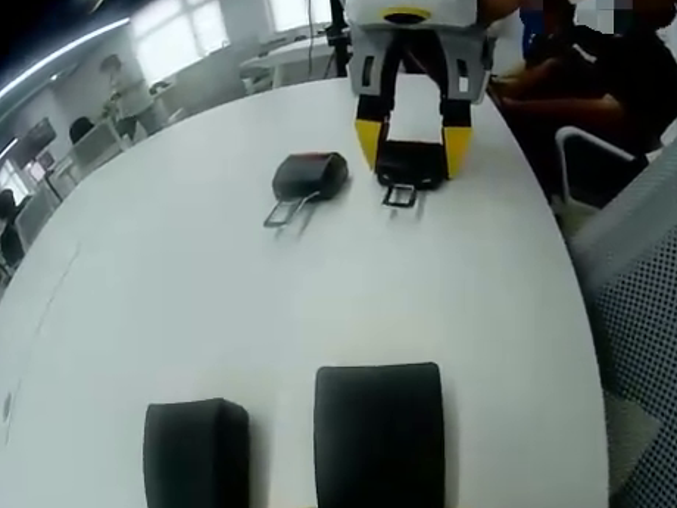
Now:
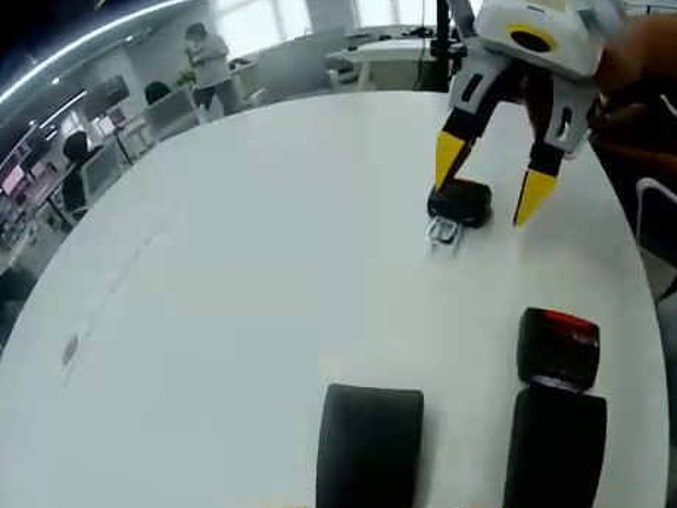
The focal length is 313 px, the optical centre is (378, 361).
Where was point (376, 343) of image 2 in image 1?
[227, 338]
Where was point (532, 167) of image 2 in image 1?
moved
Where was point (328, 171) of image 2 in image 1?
[214, 175]
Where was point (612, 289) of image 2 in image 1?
[516, 232]
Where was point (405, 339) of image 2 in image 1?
[254, 328]
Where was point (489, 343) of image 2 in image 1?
[345, 317]
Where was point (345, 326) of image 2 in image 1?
[202, 325]
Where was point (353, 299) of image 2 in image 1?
[212, 297]
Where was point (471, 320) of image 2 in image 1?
[326, 295]
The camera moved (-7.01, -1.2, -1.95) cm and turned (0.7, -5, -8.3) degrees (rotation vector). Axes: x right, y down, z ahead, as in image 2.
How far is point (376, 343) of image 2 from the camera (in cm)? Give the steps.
Same point in image 1: (227, 338)
Lens distortion: too large to triangulate
Depth by eye ≈ 19.7 cm
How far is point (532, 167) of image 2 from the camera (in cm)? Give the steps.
Same point in image 1: it moved, so can't triangulate
Depth by eye ≈ 16.5 cm
